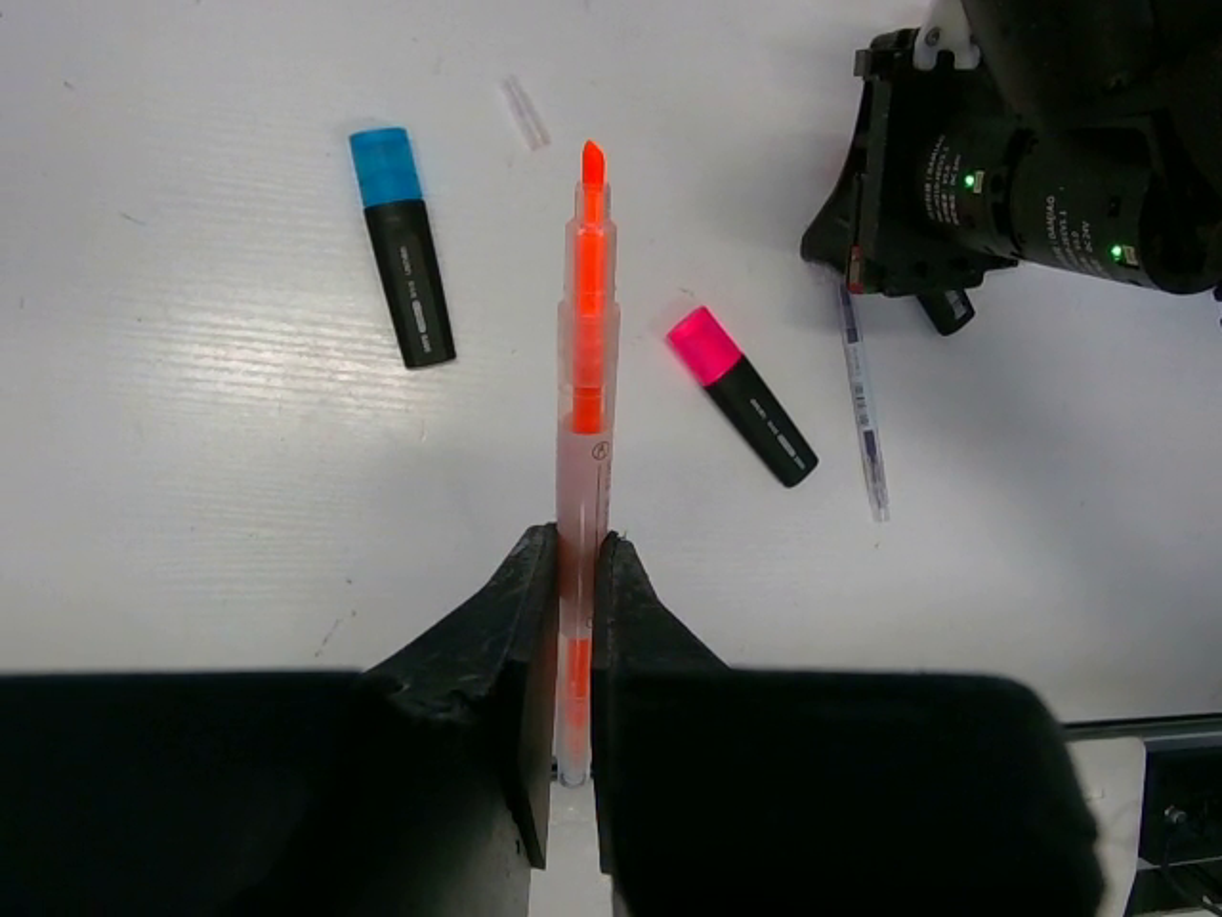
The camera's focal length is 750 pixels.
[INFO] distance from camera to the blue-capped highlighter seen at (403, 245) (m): 0.333
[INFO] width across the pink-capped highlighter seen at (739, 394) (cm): 2.6
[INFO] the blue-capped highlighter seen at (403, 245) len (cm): 10.6
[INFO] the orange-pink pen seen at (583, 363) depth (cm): 12.2
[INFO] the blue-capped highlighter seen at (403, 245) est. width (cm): 2.6
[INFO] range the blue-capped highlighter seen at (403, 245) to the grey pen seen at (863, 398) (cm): 25.0
